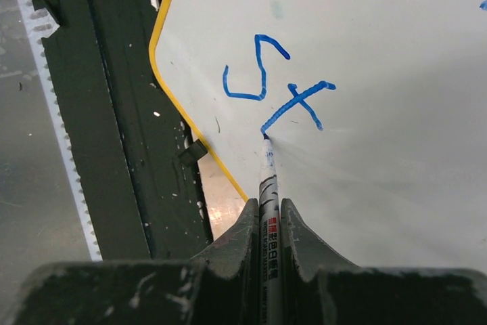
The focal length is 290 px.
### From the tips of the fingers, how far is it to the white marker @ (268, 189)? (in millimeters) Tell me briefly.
From the fingertips, the distance to the white marker @ (268, 189) comes to 9 mm.

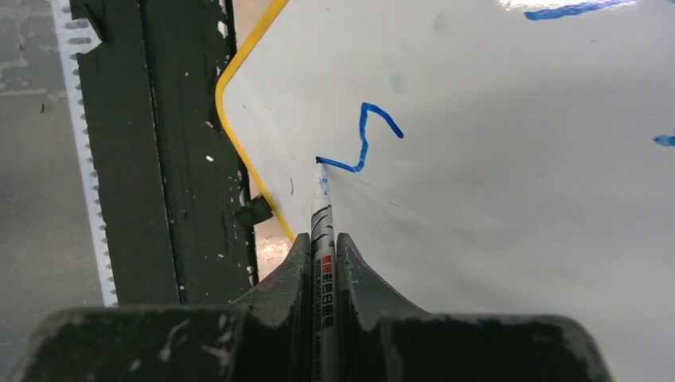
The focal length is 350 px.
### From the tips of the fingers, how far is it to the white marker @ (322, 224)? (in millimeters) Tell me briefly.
From the fingertips, the distance to the white marker @ (322, 224) comes to 8 mm.

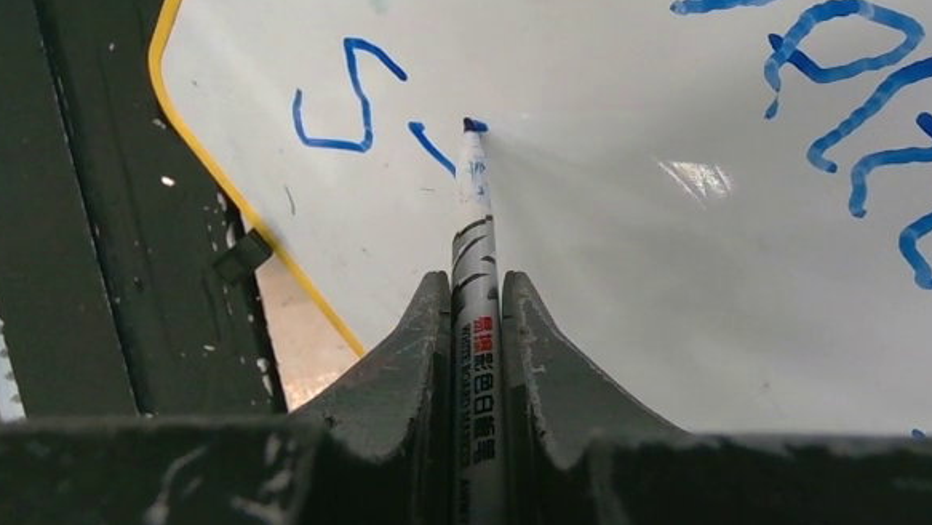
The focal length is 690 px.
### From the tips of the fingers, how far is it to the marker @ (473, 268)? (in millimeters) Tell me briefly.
From the fingertips, the distance to the marker @ (473, 268) comes to 10 mm.

